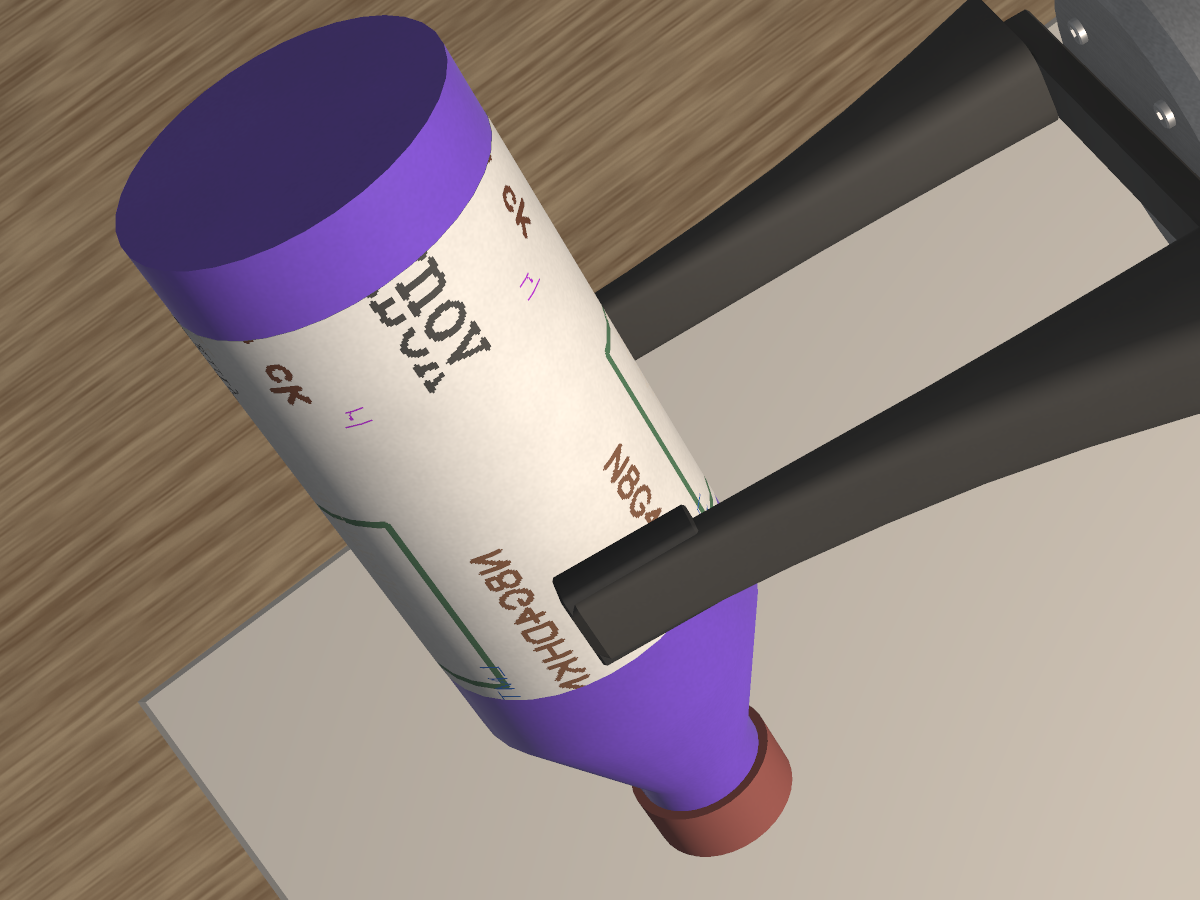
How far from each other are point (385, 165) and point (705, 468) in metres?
0.354

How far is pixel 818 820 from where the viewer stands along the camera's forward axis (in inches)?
26.18

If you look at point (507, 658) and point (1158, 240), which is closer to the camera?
point (507, 658)

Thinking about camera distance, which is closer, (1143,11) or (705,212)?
(1143,11)

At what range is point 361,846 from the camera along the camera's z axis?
2.183 ft

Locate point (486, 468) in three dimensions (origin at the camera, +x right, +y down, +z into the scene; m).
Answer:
(-0.018, 0.003, 0.373)

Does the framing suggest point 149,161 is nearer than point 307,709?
Yes

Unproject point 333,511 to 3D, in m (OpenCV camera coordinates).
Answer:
(-0.045, 0.010, 0.388)

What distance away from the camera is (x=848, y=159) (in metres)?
0.436

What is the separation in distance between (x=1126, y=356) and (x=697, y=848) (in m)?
0.149

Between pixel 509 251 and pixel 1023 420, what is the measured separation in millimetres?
87

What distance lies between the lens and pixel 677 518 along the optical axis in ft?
1.264

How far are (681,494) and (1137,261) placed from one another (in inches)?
13.29

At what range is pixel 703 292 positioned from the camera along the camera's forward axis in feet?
1.449

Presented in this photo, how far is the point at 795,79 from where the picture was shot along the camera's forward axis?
1.516m

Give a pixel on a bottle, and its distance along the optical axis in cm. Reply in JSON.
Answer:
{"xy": [451, 401], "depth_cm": 36.5}

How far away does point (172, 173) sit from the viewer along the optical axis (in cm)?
37.2

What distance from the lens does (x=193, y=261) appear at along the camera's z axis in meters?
0.349
